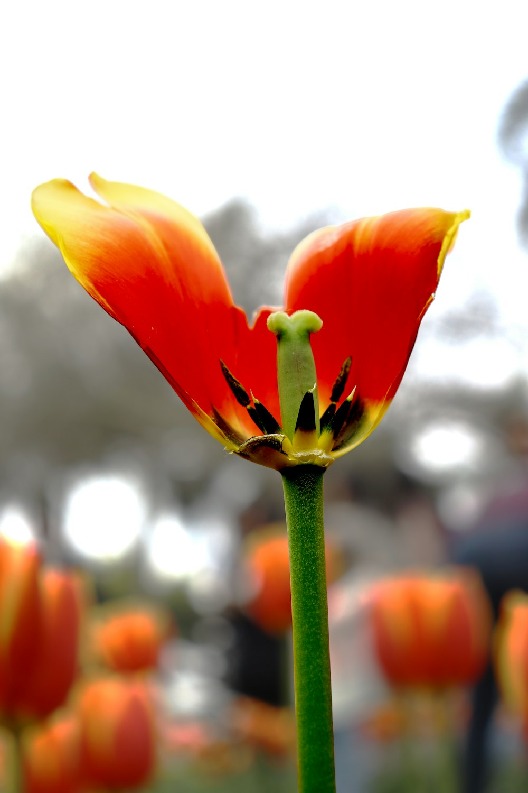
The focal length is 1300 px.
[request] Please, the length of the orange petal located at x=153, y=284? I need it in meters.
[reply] 0.067
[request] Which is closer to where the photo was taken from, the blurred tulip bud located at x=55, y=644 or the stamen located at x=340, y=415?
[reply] stamen
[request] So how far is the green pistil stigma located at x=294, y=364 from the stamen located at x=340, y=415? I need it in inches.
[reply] 0.6
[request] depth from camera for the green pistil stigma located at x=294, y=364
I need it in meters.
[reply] 0.274
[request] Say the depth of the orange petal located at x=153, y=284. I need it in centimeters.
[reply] 27.2
